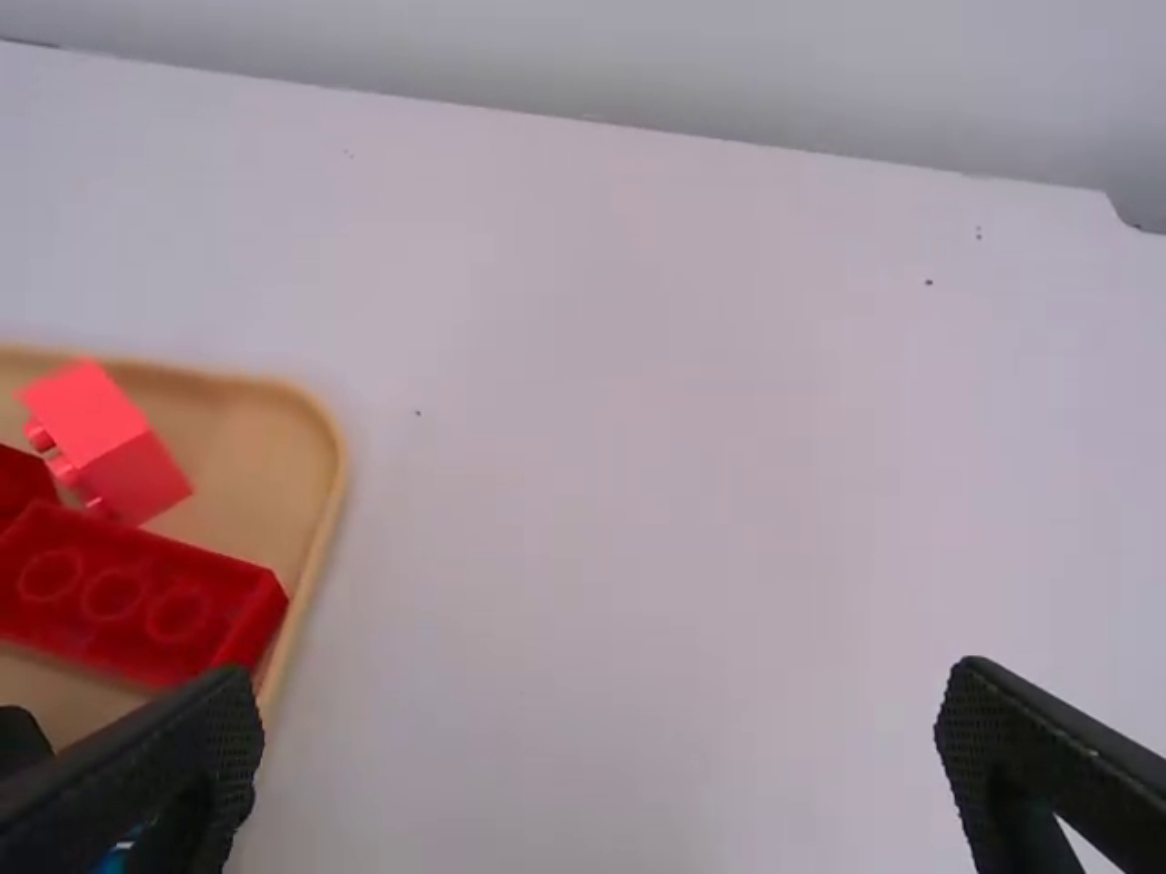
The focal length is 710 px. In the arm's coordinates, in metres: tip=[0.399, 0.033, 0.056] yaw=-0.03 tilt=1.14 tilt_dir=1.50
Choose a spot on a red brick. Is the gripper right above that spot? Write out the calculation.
Red brick: pixel (137, 585)
Spot straight below the gripper: (569, 837)
Gap right in the image: about -0.104 m
Gap up in the image: about 0.046 m
Image right, in the arm's axes = (cos(yaw), sin(yaw)) = (cos(-0.03), sin(-0.03)) = (1.000, -0.030)
Image up, in the arm's axes = (-sin(yaw), cos(yaw)) = (0.030, 1.000)
Move = gap right * image right + gap up * image up = -0.104 * (1.000, -0.030) + 0.046 * (0.030, 1.000) = (-0.103, 0.049) m
Target = tip + move = (0.399, 0.033) + (-0.103, 0.049) = (0.296, 0.082) m
Distance to move = sqrt((-0.103)^2 + 0.049^2) = 0.114 m
Lined up (within 0.02 m)? 0.114 >= 0.02, so no
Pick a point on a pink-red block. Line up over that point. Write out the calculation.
Pink-red block: pixel (115, 447)
Spot straight below the gripper: (569, 837)
Gap right in the image: about -0.120 m
Gap up in the image: about 0.080 m
Image right, in the arm's axes = (cos(yaw), sin(yaw)) = (cos(-0.03), sin(-0.03)) = (1.000, -0.030)
Image up, in the arm's axes = (-sin(yaw), cos(yaw)) = (0.030, 1.000)
Move = gap right * image right + gap up * image up = -0.120 * (1.000, -0.030) + 0.080 * (0.030, 1.000) = (-0.118, 0.084) m
Target = tip + move = (0.399, 0.033) + (-0.118, 0.084) = (0.281, 0.117) m
Distance to move = sqrt((-0.118)^2 + 0.084^2) = 0.145 m
Lined up before moving (within 0.02 m)? 0.145 >= 0.02, so no
